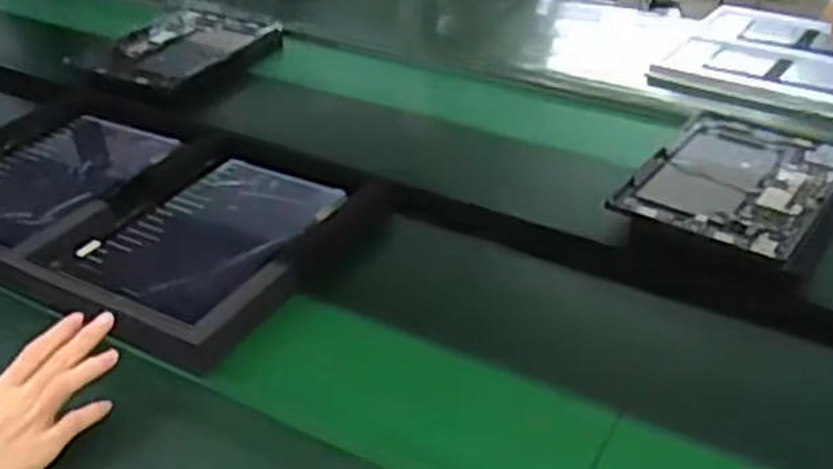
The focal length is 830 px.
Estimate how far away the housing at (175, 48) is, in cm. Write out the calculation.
Edges: (68, 63), (283, 29)
Actual size ~ 29.1 cm
Size in the image = sqrt((283 - 68)**2 + (63 - 29)**2) = 218 px
Depth = focal length * actual size / size in the image = 830 * 29.1 / 218 = 110.8 cm
